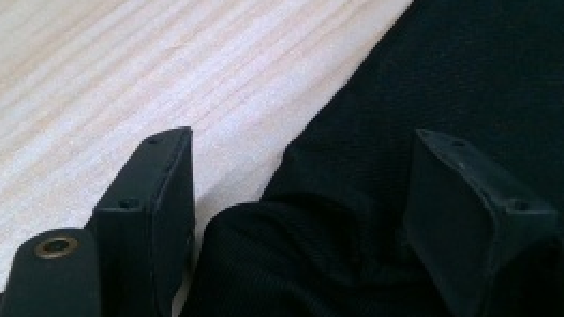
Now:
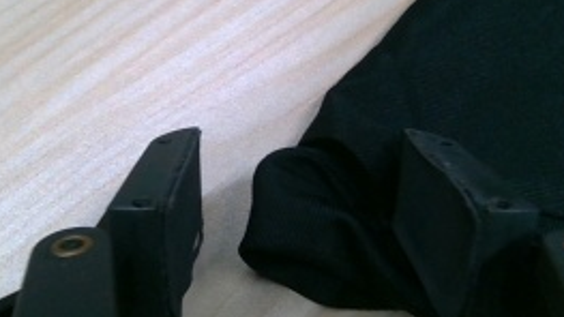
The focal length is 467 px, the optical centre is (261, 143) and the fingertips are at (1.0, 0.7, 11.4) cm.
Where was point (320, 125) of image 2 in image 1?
[284, 180]
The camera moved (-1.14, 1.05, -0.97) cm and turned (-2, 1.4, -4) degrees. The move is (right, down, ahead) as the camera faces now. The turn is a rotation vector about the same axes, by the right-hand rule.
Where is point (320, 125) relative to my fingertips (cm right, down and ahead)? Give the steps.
Same point in image 1: (284, 180)
Lens distortion: small
Corrected for the turn = (284, 180) rotated by (2, -1.4, 4) degrees = (270, 165)
Parallax in x = 270 − 320 = -50 px
Pixels from centre = 270 − 261 = 9 px
Depth = (focal length × move right − pixels from centre × move ahead) ÷ parallax = (467 × (-1.14) − 9 × (-0.97)) ÷ (-50) = (-532.38 − (-8.73)) ÷ (-50) = -523.65 ÷ (-50) = 10.5 cm
Right of the camera = (x − centre x) × depth ÷ focal length = (320 − 261) × 10.5 ÷ 467 = 1.3 cm
Down from the camera = (y − centre y) × depth ÷ focal length = (125 − 143) × 10.5 ÷ 467 = -0.4 cm
Offset = (right, down, depth) − fingertips = (1.3, -0.4, 10.5) − (1.0, 0.7, 11.4) = (0.3, -1.1, -0.9) cm
Is that point where the fingertips would close? maybe
